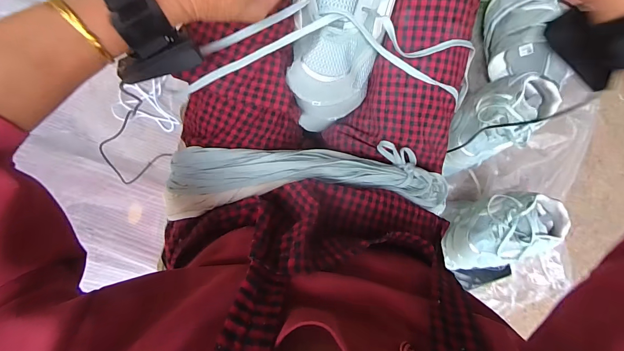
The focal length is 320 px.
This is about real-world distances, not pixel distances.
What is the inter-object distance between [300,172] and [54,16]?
0.780ft

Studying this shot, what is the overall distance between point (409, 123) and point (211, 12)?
0.790ft

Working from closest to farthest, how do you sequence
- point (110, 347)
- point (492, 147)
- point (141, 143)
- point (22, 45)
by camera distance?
1. point (110, 347)
2. point (22, 45)
3. point (492, 147)
4. point (141, 143)

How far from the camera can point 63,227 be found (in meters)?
0.231

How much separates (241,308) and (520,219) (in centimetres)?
64.8

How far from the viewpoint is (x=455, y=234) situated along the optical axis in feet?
2.335

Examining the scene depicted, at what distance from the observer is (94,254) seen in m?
0.729

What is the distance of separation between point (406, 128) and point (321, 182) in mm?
128

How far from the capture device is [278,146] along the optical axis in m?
0.399

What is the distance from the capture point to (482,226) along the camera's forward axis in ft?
2.239

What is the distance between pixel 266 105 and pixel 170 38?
12.0 cm

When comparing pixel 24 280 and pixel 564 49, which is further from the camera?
pixel 564 49

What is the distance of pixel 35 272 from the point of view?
0.618 ft

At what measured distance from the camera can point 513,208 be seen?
0.661 m

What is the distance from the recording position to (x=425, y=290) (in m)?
0.262

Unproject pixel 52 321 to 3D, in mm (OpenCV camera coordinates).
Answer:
(-133, 75, 164)

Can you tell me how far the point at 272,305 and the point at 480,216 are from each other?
0.616 metres

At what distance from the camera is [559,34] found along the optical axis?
256mm

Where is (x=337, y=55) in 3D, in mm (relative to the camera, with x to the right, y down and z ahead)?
(28, -132, 353)

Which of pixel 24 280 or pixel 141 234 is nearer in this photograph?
pixel 24 280

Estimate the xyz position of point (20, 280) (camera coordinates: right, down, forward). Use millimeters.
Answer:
(-162, 59, 178)

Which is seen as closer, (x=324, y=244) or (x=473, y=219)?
(x=324, y=244)

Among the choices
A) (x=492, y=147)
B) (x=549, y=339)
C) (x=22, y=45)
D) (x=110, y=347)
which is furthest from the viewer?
(x=492, y=147)
